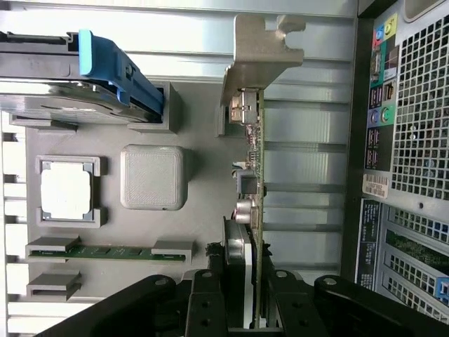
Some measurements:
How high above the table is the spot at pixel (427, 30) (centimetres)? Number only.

8.1

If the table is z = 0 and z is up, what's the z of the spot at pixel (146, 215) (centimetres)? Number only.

0.0

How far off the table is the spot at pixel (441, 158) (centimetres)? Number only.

10.2

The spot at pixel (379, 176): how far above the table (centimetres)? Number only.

4.2

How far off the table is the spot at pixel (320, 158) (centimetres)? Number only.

0.0

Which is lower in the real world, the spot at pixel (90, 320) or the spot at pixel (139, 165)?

spot at pixel (139, 165)

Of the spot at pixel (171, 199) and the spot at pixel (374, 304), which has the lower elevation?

spot at pixel (171, 199)

